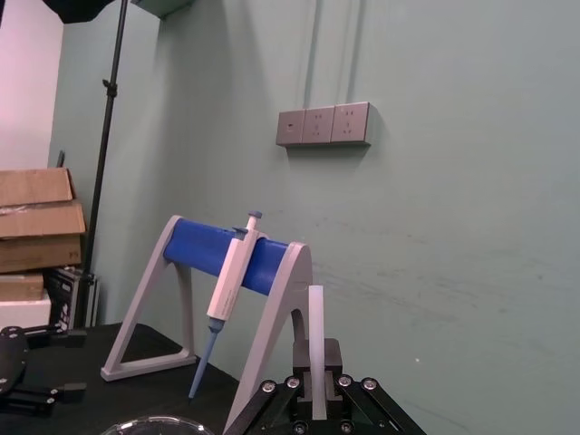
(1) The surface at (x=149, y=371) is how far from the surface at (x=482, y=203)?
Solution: about 0.657 m
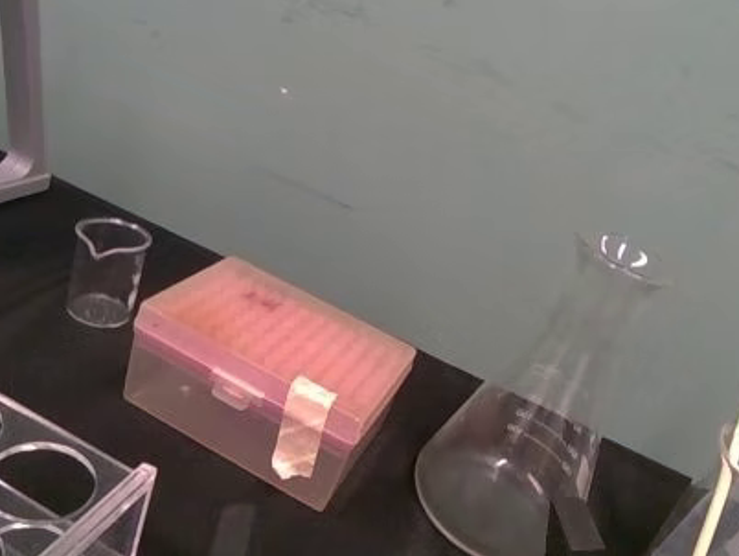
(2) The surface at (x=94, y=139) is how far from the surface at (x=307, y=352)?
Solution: about 0.592 m
